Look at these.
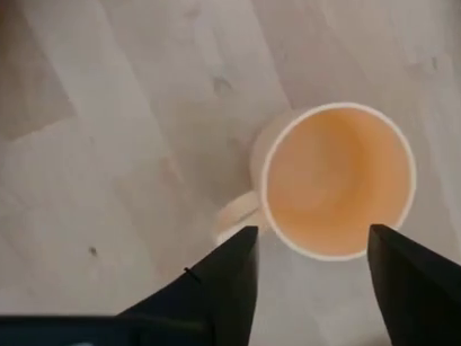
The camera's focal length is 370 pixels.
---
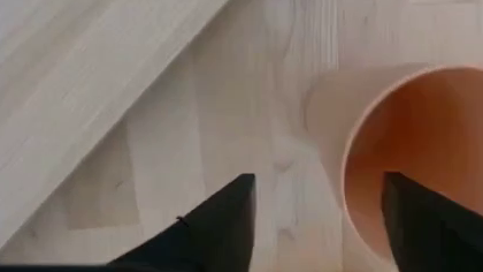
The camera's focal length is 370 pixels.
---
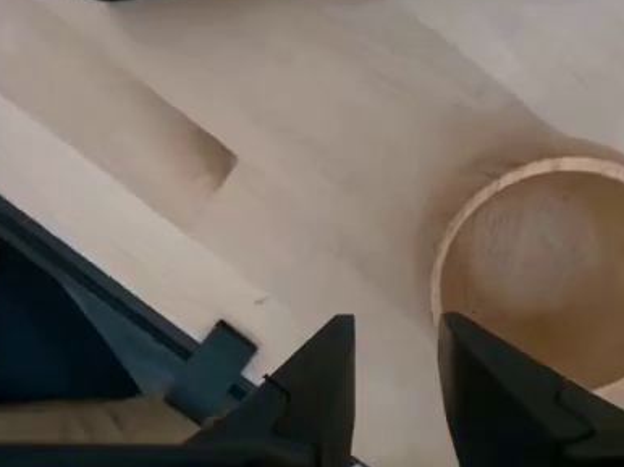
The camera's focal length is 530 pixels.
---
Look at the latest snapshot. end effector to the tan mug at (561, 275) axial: 11.6 cm
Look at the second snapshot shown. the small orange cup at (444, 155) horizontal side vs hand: Right
